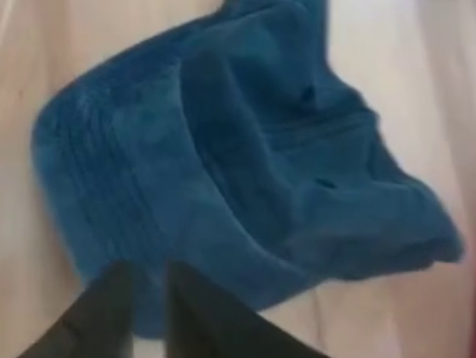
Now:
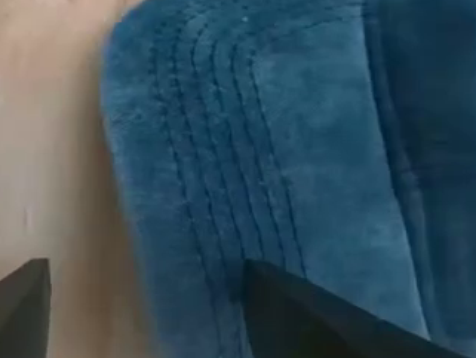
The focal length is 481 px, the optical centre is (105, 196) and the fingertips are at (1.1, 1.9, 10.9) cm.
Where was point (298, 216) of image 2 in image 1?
[145, 192]
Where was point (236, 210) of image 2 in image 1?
[107, 196]
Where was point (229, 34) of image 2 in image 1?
[99, 103]
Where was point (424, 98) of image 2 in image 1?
[207, 108]
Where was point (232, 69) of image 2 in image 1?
[100, 122]
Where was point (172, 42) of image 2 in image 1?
[68, 115]
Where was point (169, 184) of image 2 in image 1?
[69, 190]
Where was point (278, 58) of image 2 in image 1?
[126, 108]
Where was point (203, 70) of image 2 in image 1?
[84, 127]
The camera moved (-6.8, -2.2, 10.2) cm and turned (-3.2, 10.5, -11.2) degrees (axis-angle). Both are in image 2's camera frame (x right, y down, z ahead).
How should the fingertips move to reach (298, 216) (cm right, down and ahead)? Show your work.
In image 1: (145, 192)
Lens distortion: small
Corrected for the turn = (145, 192) rotated by (3.2, -10.5, 11.2) degrees = (60, 164)
Disparity in x = 60 − 298 = -238 px
Pixels from centre = 60 − 105 = -45 px
Depth = (focal length × move right − pixels from centre × move ahead) / disparity = (481 × (-6.8) − (-45) × 10.2) / (-238) = (-3270.8 − (-459)) / (-238) = -2811.8 / (-238) = 11.8 cm
Right of the camera = (x − centre x) × depth / focal length = (298 − 105) × 11.8 / 481 = 4.7 cm
Down from the camera = (y − centre y) × depth / focal length = (216 − 196) × 11.8 / 481 = 0.5 cm
From the fingertips = (right, down, depth) − fingertips = (4.7, 0.5, 11.8) − (1.1, 1.9, 10.9) = (3.6, -1.4, 0.9) cm
Between the fingers? maybe
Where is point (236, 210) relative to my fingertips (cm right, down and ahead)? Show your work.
In image 1: (107, 196)
Lens distortion: small
Corrected for the turn = (107, 196) rotated by (3.2, -10.5, 11.2) degrees = (21, 161)
Disparity in x = 21 − 236 = -215 px
Pixels from centre = 21 − 105 = -84 px
Depth = (focal length × move right − pixels from centre × move ahead) / disparity = (481 × (-6.8) − (-84) × 10.2) / (-215) = (-3270.8 − (-856.8)) / (-215) = -2414 / (-215) = 11.2 cm
Right of the camera = (x − centre x) × depth / focal length = (236 − 105) × 11.2 / 481 = 3.1 cm
Down from the camera = (y − centre y) × depth / focal length = (210 − 196) × 11.2 / 481 = 0.3 cm
From the fingertips = (right, down, depth) − fingertips = (3.1, 0.3, 11.2) − (1.1, 1.9, 10.9) = (2.0, -1.6, 0.3) cm
Between the fingers? maybe
